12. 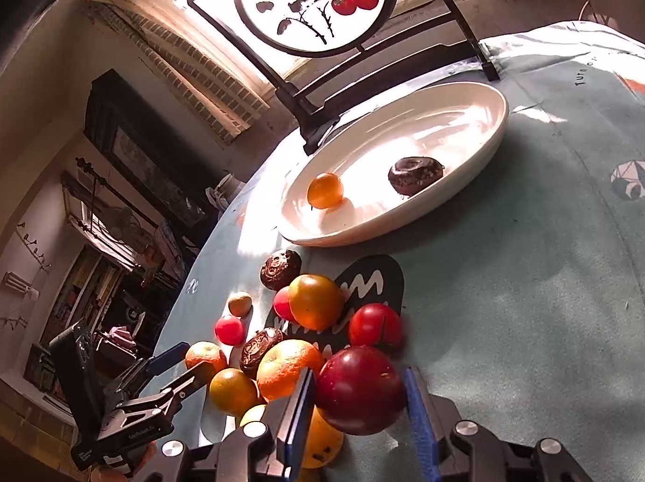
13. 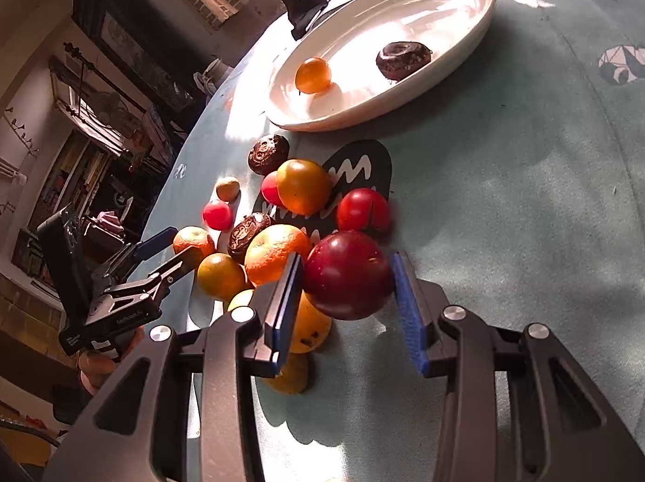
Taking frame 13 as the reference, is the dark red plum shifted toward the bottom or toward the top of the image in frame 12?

toward the bottom

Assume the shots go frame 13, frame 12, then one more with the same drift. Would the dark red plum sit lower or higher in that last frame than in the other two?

lower

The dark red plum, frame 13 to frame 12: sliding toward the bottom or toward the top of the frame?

toward the bottom

